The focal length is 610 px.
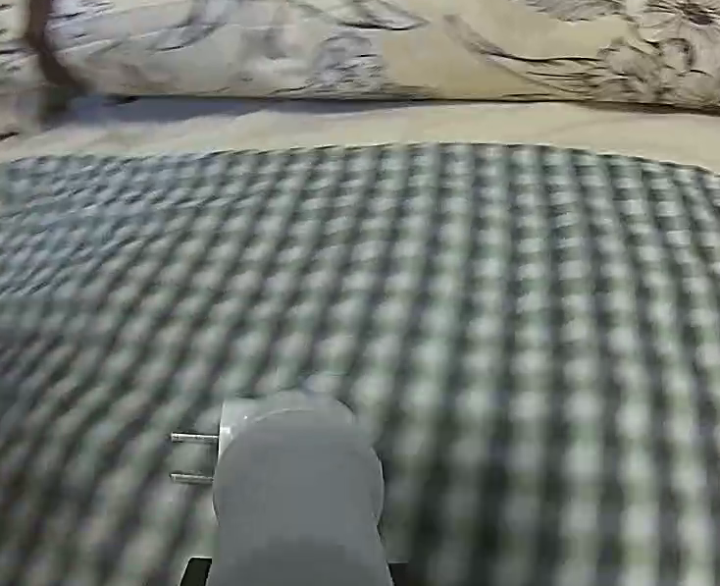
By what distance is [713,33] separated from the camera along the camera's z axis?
326 mm

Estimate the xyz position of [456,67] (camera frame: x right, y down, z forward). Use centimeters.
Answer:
(6.4, -14.9, 37.4)

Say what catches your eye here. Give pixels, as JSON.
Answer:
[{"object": "white plug adapter", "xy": [294, 550]}]

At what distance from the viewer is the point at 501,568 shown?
15.6cm

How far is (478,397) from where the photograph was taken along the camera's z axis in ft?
0.68

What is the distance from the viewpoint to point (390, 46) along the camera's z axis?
37.2cm

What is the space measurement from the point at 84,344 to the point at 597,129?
320 mm

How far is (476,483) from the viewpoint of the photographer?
17.9 cm

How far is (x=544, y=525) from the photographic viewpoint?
0.540 feet

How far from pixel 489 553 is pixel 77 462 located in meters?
0.15

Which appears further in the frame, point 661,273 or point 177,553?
point 661,273

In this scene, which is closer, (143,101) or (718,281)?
(718,281)

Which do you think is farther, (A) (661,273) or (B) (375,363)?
(A) (661,273)

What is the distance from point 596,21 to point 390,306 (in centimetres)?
24.9

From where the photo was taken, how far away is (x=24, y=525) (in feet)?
0.59

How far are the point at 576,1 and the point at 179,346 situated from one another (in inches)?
12.44

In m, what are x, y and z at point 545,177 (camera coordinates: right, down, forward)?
(0.100, -0.065, 0.314)

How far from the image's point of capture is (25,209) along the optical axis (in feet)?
1.27
